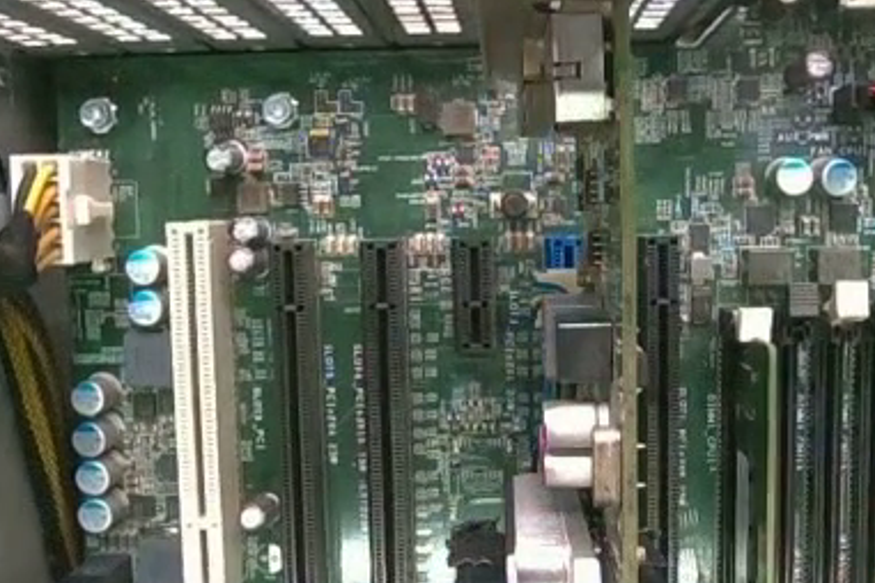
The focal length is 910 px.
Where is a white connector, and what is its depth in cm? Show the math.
Location: (83, 175)
Opposite edges: (62, 154), (62, 265)
Size in pixels = 265 − 154 = 111 px
Physical size ≈ 2.3 cm
Distance = focal length × physical size ÷ size in pixels = 910 × 2.3 ÷ 111 = 18.9 cm
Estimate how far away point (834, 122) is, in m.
0.203
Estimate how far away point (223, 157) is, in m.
0.195
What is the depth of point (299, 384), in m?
0.206
